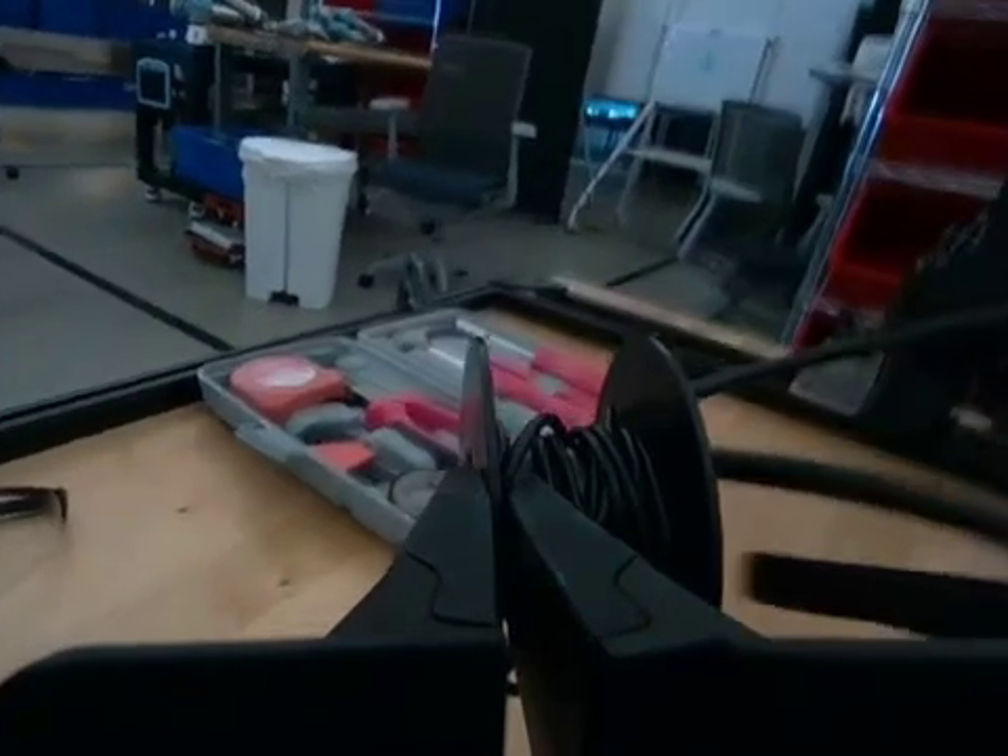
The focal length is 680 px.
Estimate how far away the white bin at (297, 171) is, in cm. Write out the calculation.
Real size ≈ 37.2 cm
Edge pixels: (246, 214), (341, 230)
Size in pixels = √((341 − 246)² + (230 − 214)²) = 96 px
Distance = focal length × real size ÷ size in pixels = 680 × 37.2 ÷ 96 = 263.5 cm
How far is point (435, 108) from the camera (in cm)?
323.7
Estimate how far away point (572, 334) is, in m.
0.633
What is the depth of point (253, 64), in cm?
353.5
